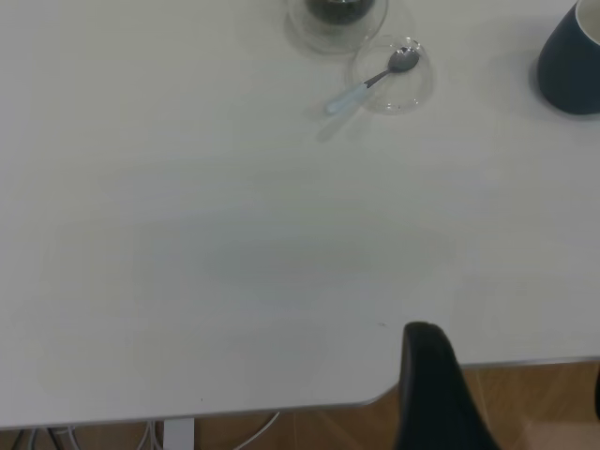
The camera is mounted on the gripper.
* **range to the spot at x=84, y=249 (meters):** 0.50
* **depth to the spot at x=393, y=92 (meters):** 0.58
* **the spot at x=318, y=358 → the spot at x=397, y=194 length (meters):** 0.17
* **the spot at x=248, y=152 distance from lens (meters):** 0.55
* **dist the spot at x=248, y=152 to the spot at x=393, y=92 (meters):** 0.16
* **lens-to-spot at x=247, y=217 distance (meters):** 0.52
* **camera range to the spot at x=397, y=194 (meters):** 0.53
